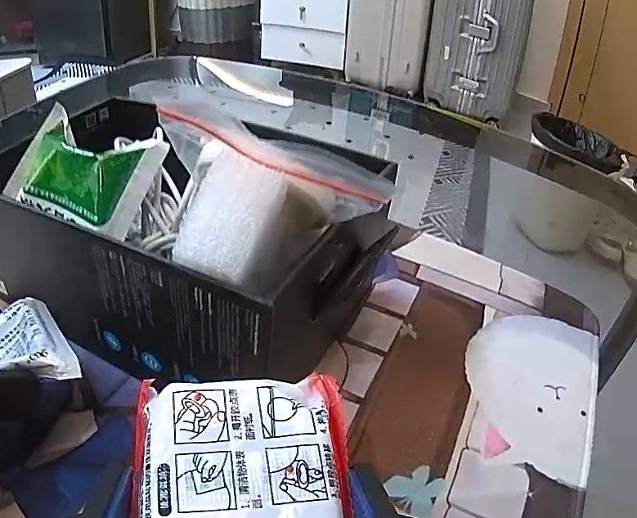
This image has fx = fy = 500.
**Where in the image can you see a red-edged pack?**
[242, 483]

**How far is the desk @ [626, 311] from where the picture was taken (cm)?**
About 31.5 centimeters.

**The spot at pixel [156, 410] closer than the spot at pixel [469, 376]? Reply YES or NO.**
YES.

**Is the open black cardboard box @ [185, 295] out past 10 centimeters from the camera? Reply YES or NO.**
YES.

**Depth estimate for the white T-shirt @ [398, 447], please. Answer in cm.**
Can't see any white T-shirt.

